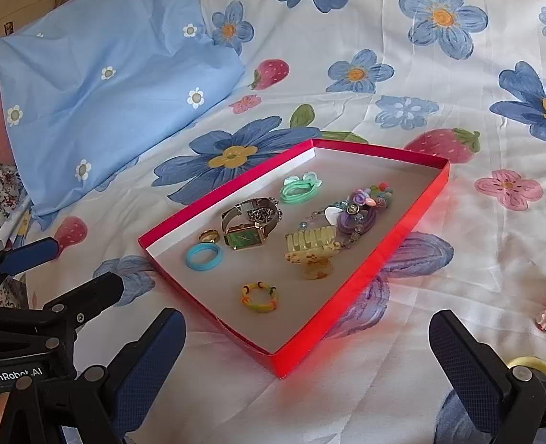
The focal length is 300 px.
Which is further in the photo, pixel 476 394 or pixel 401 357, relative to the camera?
pixel 401 357

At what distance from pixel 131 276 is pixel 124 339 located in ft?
0.227

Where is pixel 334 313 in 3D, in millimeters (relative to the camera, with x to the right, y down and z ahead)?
(38, 58, 175)

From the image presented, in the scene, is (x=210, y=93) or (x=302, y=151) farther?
(x=210, y=93)

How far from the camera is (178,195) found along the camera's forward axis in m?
0.422

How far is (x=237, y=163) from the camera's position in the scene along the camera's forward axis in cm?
46.3

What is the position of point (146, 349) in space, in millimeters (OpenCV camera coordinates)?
(-38, 37, 76)

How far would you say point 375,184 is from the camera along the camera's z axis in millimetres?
326

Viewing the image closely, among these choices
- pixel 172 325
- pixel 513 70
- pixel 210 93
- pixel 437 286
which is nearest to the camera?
pixel 172 325

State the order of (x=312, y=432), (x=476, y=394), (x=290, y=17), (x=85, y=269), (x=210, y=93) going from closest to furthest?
(x=476, y=394) < (x=312, y=432) < (x=85, y=269) < (x=290, y=17) < (x=210, y=93)

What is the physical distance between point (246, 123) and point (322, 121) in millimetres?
166

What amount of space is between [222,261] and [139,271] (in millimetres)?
83

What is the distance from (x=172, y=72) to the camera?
65.1cm

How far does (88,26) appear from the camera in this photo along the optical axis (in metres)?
0.567

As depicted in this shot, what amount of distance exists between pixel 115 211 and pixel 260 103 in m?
0.395

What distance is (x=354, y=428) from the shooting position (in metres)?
0.115

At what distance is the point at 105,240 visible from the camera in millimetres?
367

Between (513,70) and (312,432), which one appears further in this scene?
(513,70)

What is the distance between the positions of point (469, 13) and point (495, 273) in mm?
538

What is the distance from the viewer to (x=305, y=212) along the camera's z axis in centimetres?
31.3

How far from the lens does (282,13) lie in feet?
1.951

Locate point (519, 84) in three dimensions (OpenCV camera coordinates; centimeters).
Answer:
(46.2, -27.1, 37.0)

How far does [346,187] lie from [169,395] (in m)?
0.280
